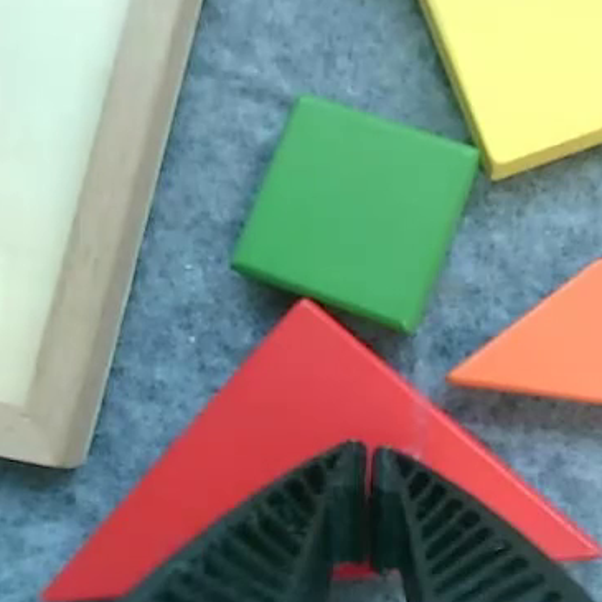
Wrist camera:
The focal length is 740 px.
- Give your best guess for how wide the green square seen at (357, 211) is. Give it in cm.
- Just about 3.6 centimetres.
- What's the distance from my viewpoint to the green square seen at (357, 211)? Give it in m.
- It's roughly 0.133 metres from the lens.
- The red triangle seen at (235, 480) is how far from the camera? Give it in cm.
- About 12.7 centimetres from the camera.
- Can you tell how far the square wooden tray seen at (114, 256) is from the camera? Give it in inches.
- That's 5.2 inches.
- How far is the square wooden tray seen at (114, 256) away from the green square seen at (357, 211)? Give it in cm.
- ~4.4 centimetres
